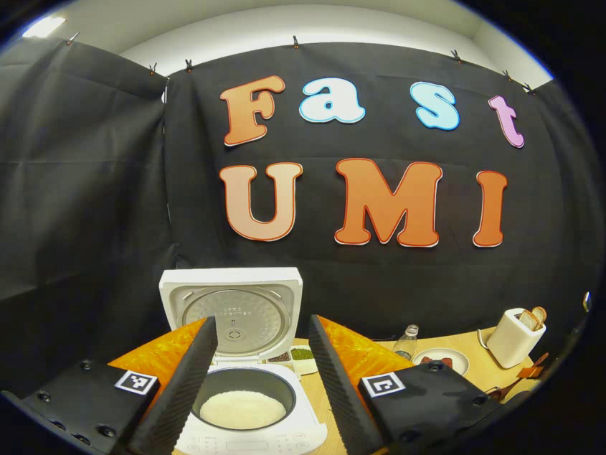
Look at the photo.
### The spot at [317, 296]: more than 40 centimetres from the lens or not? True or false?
True.

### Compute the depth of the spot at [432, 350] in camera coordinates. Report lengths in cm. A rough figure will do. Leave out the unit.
56

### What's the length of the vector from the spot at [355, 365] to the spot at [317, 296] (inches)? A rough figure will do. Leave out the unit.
27

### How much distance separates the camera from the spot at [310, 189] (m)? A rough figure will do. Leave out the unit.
0.73

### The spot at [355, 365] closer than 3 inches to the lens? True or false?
False.

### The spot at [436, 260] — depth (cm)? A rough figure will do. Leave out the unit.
65

